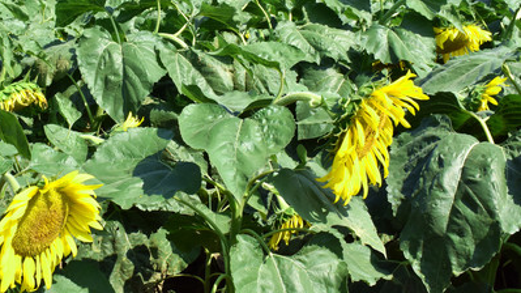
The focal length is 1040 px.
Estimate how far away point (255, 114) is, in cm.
192.6
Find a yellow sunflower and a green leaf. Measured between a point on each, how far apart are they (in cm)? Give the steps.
Yellow sunflower: at (371, 137), depth ≈ 189.8 cm
Green leaf: at (325, 206), depth ≈ 193.6 cm
Difference across the image ≈ 15.1 cm
Depth difference = 193.6 - 189.8 = 3.8 cm
Distance = sqrt(difference across the image^2 + depth difference^2) = sqrt(15.1^2 + 3.8^2) = 15.6 cm
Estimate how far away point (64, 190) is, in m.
1.855
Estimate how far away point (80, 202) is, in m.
1.857
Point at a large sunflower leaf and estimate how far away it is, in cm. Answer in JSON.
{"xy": [236, 139], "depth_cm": 190.4}
